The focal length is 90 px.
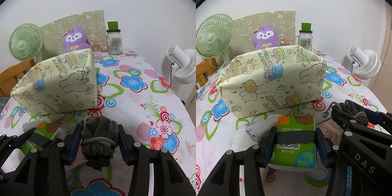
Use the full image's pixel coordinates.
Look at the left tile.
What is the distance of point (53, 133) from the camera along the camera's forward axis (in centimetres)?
11.6

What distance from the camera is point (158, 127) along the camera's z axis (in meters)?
0.146

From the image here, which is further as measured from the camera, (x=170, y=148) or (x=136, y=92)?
(x=136, y=92)

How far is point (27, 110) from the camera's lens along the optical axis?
18.5 cm

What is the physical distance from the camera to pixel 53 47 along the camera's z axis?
1.699ft

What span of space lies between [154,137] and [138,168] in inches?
4.65

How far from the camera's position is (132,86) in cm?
24.2

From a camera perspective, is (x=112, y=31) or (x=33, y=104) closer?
(x=33, y=104)

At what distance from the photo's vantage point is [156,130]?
143 millimetres

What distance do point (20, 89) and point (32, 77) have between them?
0.106 m

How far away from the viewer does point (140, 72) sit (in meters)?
0.294

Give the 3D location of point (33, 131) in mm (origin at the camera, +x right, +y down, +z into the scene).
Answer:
(-108, 54, 119)

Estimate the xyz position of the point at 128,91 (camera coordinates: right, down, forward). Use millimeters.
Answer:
(79, -17, 230)

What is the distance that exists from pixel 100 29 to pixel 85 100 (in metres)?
0.512

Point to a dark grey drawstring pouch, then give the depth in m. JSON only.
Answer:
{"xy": [98, 135], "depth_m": 0.095}

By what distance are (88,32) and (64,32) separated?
0.486 feet

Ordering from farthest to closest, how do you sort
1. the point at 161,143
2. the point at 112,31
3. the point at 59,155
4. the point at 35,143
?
1. the point at 112,31
2. the point at 161,143
3. the point at 35,143
4. the point at 59,155

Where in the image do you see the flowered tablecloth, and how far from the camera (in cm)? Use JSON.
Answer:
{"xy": [137, 98], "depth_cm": 21.0}

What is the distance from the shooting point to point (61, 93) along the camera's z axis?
0.519 feet

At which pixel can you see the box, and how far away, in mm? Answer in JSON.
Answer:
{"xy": [57, 87], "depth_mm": 149}
